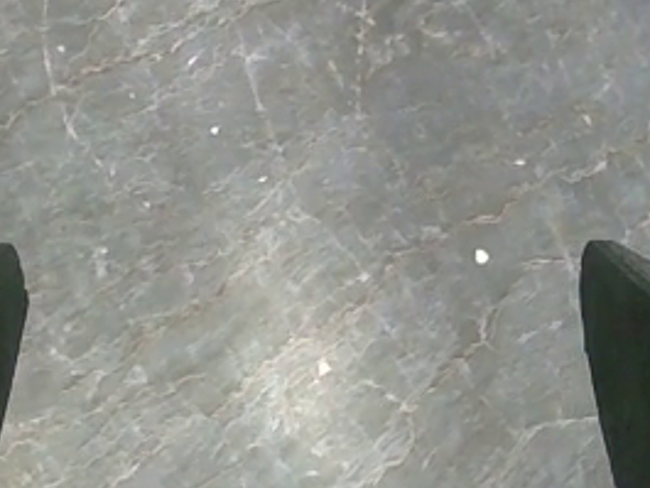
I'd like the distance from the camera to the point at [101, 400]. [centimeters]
30.9 cm
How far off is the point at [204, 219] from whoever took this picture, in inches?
13.4 in
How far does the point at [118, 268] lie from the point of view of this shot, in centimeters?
31.9 cm
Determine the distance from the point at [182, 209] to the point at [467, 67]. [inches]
6.5 in
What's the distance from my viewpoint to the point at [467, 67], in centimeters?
43.4 cm
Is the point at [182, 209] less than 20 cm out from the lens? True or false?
false
